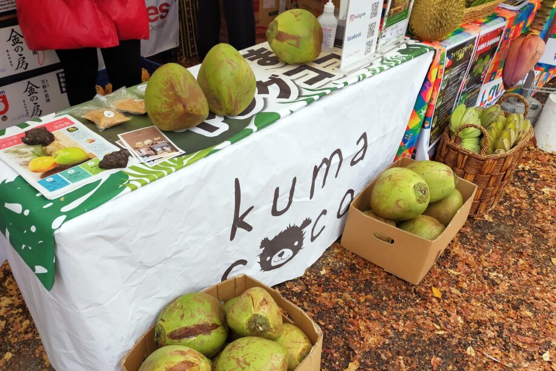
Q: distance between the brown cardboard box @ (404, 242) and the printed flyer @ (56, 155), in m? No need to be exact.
1.2 m
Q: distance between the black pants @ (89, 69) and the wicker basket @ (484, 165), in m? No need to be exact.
1.6 m
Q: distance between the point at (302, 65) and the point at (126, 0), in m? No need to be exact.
0.7 m
